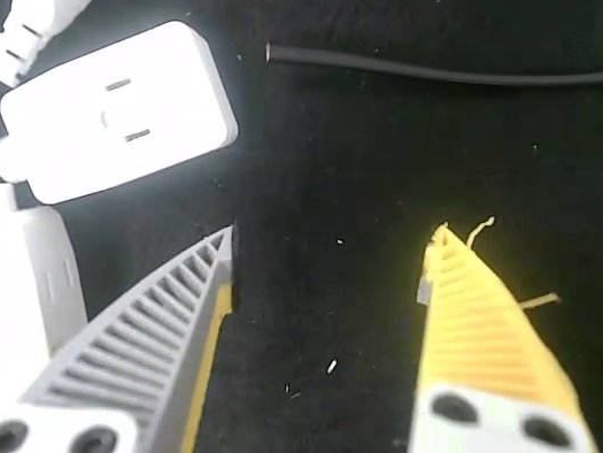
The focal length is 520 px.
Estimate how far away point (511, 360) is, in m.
0.09
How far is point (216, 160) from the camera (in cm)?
14.3
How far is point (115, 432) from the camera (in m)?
0.07
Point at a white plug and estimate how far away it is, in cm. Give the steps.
Location: (138, 107)
Endpoints: (83, 56), (129, 180)
Size in pixels = √((129 - 83)² + (180 - 56)²) = 132 px
Actual size ≈ 3.0 cm
Distance from the camera = focal length × actual size / size in pixels = 520 × 3.0 / 132 = 11.8 cm
